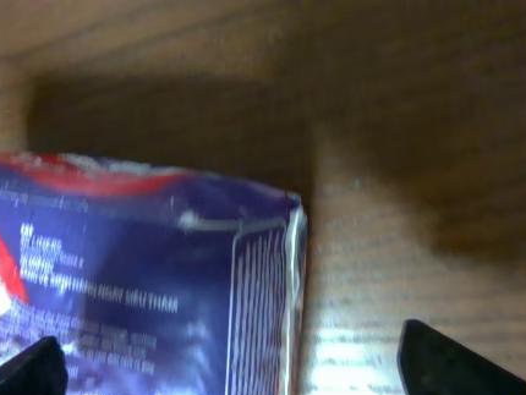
Tell me the along-axis distance from the gripper's tips to the packet at [133, 258].
0.8 centimetres
What lateral and vertical jog brings the TCP onto the line toward the packet at [133, 258]?
A) left: 2.0 centimetres and up: 2.4 centimetres
B) right: 2.0 centimetres and up: 2.4 centimetres
C) right: 2.0 centimetres and down: 2.4 centimetres
D) left: 2.0 centimetres and down: 2.4 centimetres
A)
